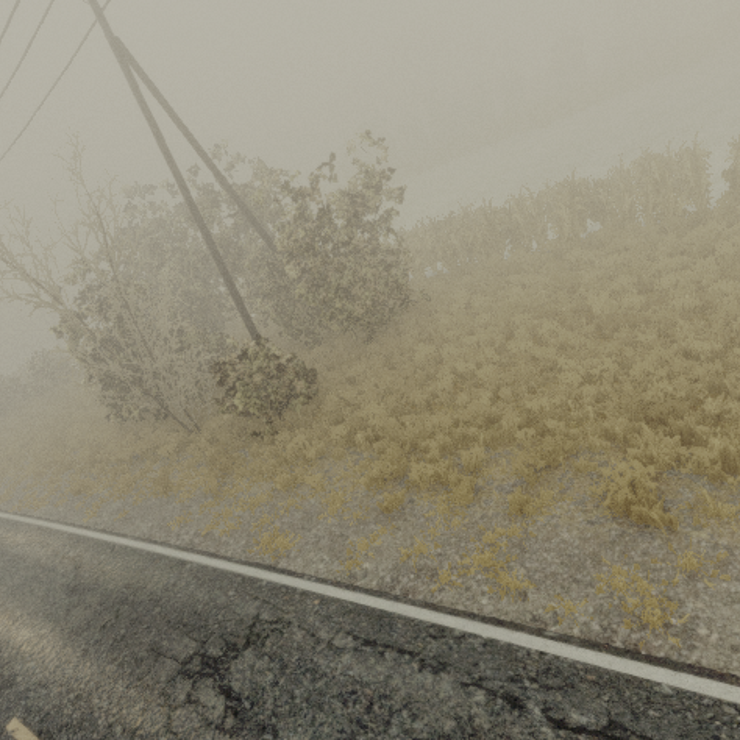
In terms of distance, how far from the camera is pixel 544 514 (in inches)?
303

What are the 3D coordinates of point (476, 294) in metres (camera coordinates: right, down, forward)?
(3.40, -2.43, 16.45)

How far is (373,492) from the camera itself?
9.64 m

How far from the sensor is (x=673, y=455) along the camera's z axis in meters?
7.45

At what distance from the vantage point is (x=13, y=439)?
23281mm

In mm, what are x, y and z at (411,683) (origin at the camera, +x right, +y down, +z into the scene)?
(481, 3777, 5991)

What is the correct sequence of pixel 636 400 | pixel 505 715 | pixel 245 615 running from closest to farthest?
pixel 505 715 < pixel 245 615 < pixel 636 400

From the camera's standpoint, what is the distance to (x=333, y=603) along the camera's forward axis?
7.53m

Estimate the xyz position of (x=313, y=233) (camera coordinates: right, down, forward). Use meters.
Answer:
(-1.59, -3.70, 13.58)

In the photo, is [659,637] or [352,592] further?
[352,592]

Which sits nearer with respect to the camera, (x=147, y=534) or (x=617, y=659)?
(x=617, y=659)

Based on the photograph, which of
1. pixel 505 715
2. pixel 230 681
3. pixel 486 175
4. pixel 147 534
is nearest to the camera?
pixel 505 715

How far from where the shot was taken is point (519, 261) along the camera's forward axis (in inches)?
649

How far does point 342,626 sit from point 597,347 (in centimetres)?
751

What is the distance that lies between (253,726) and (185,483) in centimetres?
784

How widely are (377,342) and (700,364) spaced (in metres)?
9.25

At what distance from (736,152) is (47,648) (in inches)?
835

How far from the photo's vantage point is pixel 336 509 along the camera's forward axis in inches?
377

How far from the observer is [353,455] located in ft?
36.8

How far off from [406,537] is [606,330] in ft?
21.7

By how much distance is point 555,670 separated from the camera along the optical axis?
18.3 ft

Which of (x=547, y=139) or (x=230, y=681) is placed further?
(x=547, y=139)

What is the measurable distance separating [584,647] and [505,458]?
3.79m
